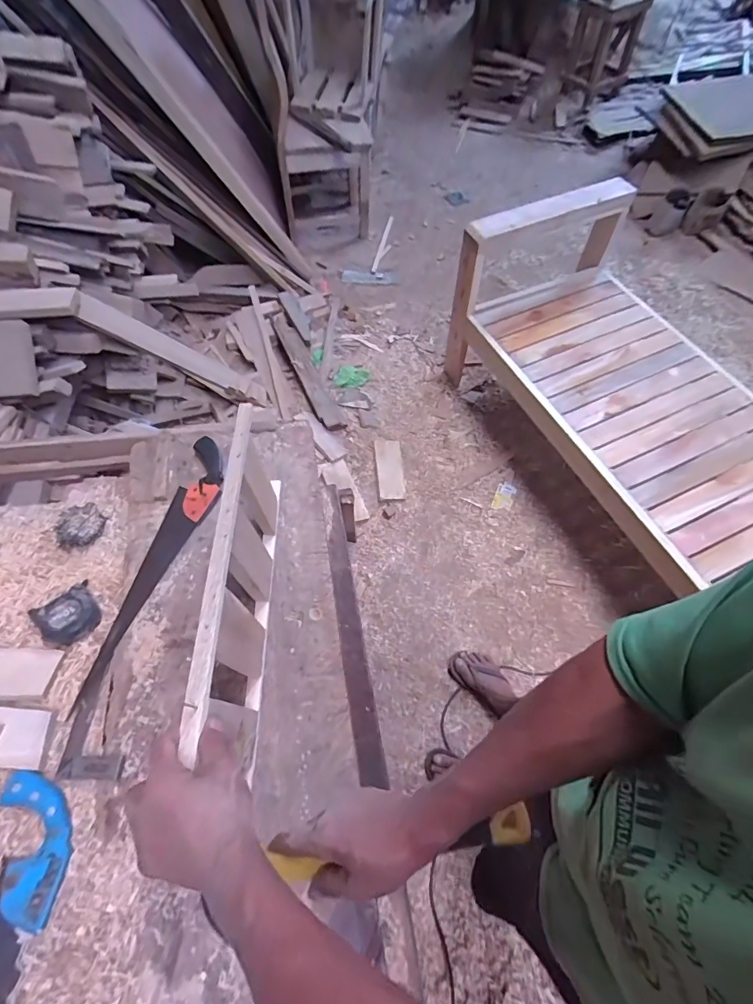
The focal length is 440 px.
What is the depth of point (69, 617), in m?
0.698
